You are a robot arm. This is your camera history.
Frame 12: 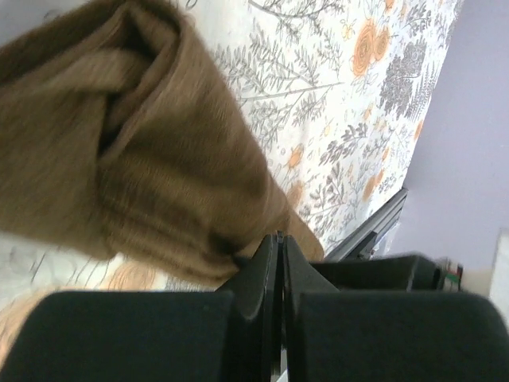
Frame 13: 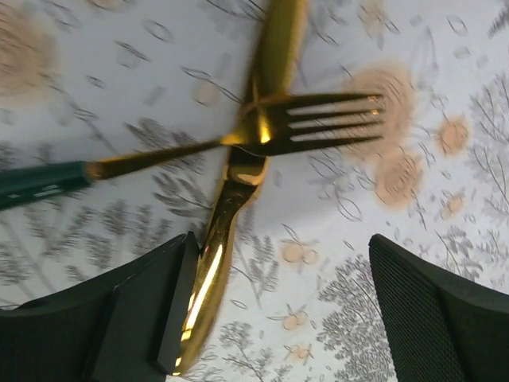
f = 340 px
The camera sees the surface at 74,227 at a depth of 13.8cm.
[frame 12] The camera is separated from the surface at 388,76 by 36.2cm.
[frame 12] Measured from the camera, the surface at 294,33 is 20.0cm away.
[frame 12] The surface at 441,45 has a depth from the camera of 50.5cm.
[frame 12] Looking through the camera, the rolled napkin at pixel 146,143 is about 12.7cm away.
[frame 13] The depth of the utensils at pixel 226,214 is 15.3cm.
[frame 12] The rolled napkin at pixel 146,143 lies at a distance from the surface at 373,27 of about 24.6cm.
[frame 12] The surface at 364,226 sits 52.3cm from the camera.
